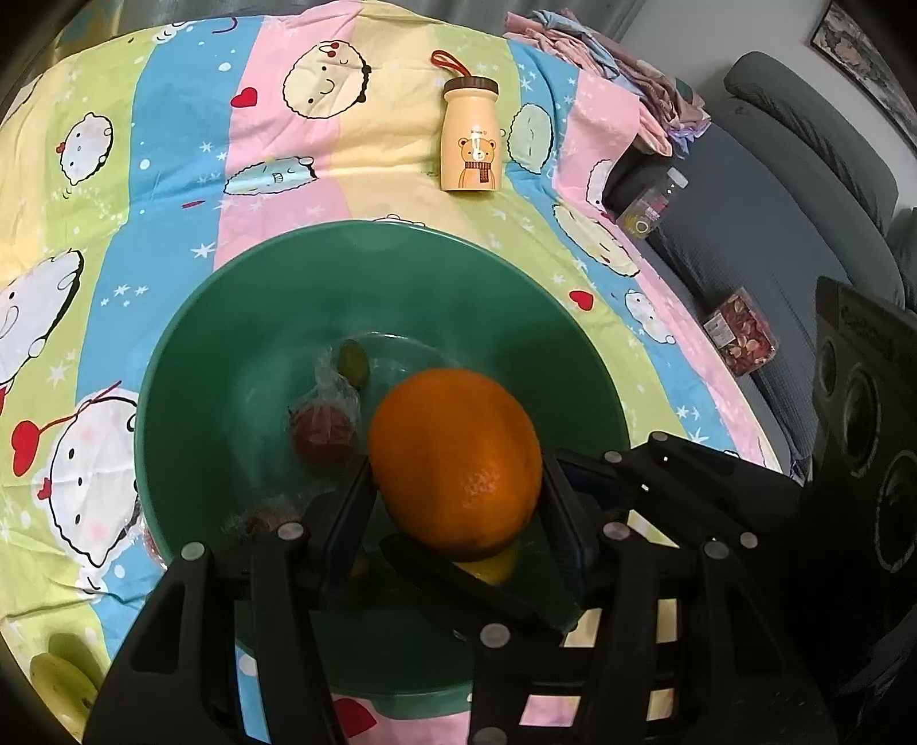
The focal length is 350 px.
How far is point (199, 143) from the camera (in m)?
0.220
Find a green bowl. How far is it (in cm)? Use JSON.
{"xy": [424, 298], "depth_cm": 20.2}
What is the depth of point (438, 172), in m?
0.384
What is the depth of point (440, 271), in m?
0.190
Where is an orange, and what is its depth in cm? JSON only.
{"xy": [453, 446], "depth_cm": 9.4}
